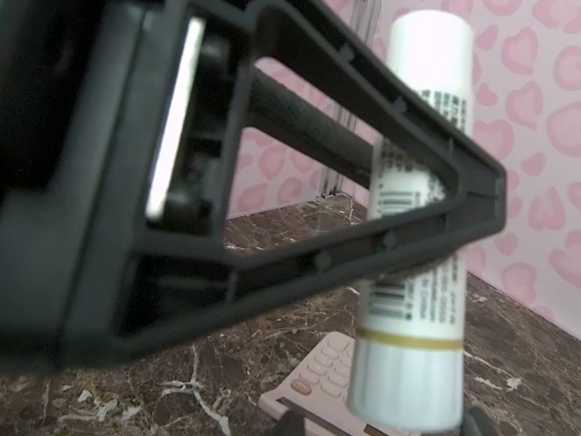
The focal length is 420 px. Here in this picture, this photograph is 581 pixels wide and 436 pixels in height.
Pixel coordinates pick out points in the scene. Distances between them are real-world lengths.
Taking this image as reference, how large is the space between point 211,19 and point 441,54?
58 millimetres

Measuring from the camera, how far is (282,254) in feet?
0.22

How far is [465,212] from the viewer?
0.09 metres

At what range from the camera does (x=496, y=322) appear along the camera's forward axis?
20.48 inches

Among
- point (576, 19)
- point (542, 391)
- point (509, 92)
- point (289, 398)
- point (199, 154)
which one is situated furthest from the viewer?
point (509, 92)

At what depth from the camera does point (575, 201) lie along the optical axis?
517 millimetres

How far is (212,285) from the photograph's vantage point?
0.211ft

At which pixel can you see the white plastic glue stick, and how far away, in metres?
(423,72), 0.095 metres

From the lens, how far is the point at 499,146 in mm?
587

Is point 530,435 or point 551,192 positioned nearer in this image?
point 530,435

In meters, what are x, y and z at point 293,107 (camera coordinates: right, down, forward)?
(0.002, -0.028, 0.113)

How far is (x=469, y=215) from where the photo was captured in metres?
0.09

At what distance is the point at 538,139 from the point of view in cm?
54.2

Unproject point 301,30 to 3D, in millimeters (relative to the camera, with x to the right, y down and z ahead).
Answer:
(2, -30, 71)

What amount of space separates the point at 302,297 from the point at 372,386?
3.4 centimetres

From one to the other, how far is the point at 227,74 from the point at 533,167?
0.61 metres

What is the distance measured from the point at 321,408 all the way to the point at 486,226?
305mm

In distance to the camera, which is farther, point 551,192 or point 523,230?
point 523,230
